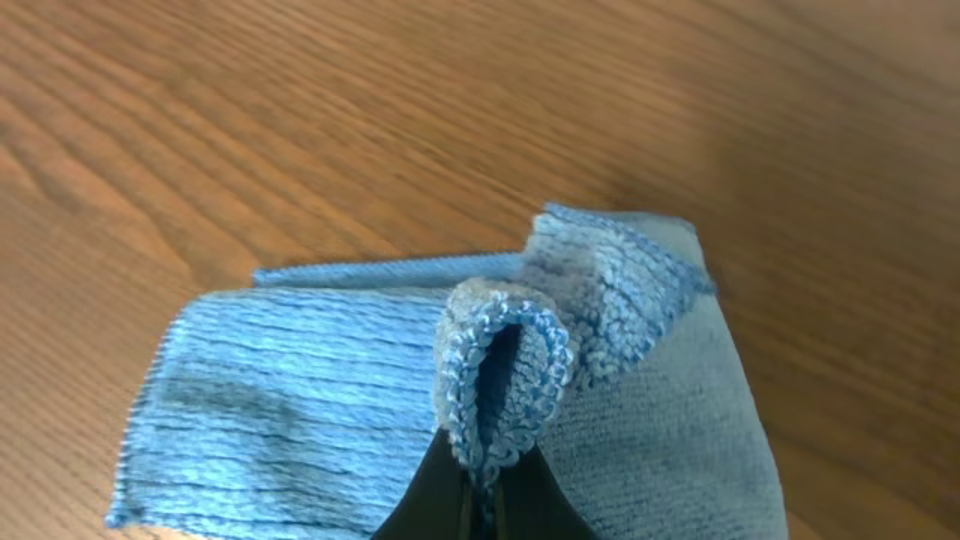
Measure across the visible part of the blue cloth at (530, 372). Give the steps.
Physical size ≈ 20.5 cm
Edges: (151, 371), (742, 373)
Size in the image = sqrt((742 - 151)^2 + (373 - 371)^2) = 591 px
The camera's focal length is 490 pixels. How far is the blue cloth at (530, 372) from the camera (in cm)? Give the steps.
Depth = focal length * physical size / size in the image = 490 * 20.5 / 591 = 17.0 cm
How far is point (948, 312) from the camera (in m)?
0.171
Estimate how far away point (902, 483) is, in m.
0.158
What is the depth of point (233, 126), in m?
0.211
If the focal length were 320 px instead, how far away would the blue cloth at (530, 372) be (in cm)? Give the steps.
Depth = focal length * physical size / size in the image = 320 * 20.5 / 591 = 11.1 cm
